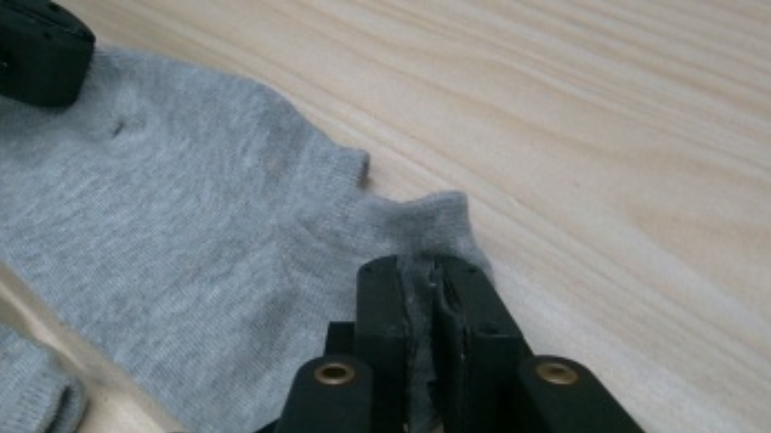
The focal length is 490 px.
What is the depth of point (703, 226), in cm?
12.1
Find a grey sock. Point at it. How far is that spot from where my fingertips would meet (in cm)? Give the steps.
Where the fingertips would meet: at (411, 295), depth ≈ 11.2 cm
Grey sock: at (166, 199), depth ≈ 12.1 cm
Ahead = object depth - fingertip depth = 12.1 - 11.2 = 0.9 cm
Right of the fingertips ≈ -6.1 cm
Down from the fingertips ≈ -2.3 cm
Total distance = √(ahead² + right² + down²) = √(0.9² + (-6.1)² + (-2.3)²) = 6.6 cm
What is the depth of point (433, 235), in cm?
9.6
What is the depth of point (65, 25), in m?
0.136
